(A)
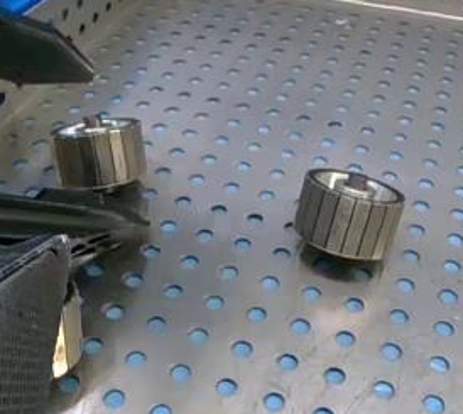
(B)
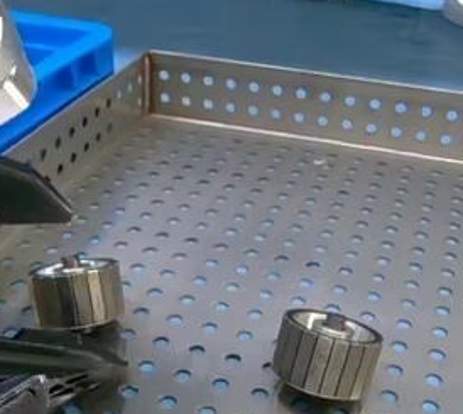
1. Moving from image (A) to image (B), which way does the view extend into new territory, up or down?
up
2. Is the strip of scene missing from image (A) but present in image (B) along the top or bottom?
top
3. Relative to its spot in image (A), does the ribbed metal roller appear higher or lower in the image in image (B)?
lower
